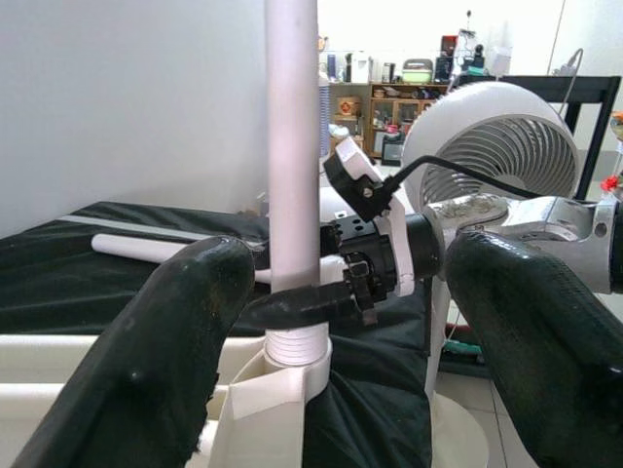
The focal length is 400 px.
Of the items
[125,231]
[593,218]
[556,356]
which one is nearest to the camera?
[556,356]

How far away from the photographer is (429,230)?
27.3 cm

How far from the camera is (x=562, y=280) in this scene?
69 millimetres

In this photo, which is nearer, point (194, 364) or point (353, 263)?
point (194, 364)

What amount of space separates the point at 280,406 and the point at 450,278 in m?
0.22

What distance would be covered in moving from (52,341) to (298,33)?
28.9 centimetres

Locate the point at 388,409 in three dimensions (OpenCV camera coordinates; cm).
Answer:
(5.2, 13.4, 30.1)

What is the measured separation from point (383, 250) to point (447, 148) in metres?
0.24

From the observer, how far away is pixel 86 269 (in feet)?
1.43

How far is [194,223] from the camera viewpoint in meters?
0.61

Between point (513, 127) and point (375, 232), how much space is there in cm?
26.4

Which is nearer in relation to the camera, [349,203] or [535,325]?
[535,325]

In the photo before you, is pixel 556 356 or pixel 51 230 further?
pixel 51 230

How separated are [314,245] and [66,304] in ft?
0.88

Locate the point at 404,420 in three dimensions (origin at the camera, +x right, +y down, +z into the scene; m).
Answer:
(0.062, 0.139, 0.293)

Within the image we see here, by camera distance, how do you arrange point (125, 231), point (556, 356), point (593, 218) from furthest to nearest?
point (125, 231)
point (593, 218)
point (556, 356)

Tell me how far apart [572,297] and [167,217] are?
63.7 centimetres

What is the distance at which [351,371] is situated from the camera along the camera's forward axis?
335mm

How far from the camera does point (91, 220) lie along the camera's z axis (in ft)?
1.93

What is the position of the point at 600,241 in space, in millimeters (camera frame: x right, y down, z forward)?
(166, 2, 230)

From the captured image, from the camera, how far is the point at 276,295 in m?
0.27

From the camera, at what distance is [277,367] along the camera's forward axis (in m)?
0.30

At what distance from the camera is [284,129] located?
25.3 centimetres
